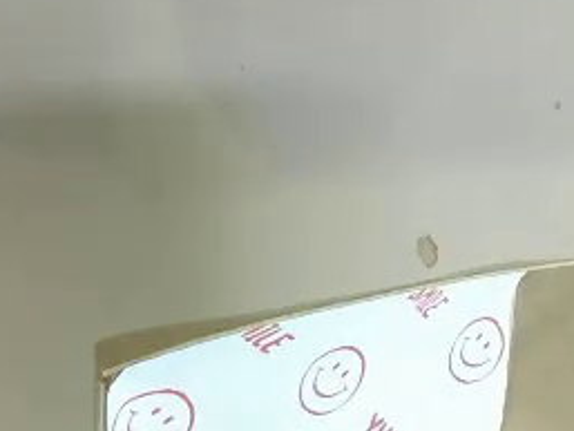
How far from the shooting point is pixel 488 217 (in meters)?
0.385

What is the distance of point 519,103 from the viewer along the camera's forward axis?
1.237 feet

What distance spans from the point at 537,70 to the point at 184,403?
28.2cm

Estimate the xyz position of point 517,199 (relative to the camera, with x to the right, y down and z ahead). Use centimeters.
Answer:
(11.3, -0.9, 38.8)

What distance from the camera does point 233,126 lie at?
334 mm

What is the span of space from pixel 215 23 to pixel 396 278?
0.142 m

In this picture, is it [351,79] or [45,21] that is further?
[351,79]

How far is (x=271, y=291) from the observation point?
1.169ft

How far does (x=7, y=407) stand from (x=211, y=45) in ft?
0.579

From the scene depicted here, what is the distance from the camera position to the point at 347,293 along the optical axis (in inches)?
14.50

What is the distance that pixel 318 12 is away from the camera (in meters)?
0.335

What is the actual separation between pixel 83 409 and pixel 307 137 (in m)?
0.153

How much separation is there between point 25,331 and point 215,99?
125 mm

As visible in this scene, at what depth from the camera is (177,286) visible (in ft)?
1.117

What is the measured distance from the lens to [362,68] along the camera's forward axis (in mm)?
347

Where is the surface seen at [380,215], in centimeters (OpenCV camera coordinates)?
(4.3, 0.0, 36.5)

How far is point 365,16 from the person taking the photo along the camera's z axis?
342mm

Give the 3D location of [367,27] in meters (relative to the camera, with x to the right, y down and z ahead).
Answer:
(0.036, -0.080, 0.343)

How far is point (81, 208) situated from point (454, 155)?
170 millimetres
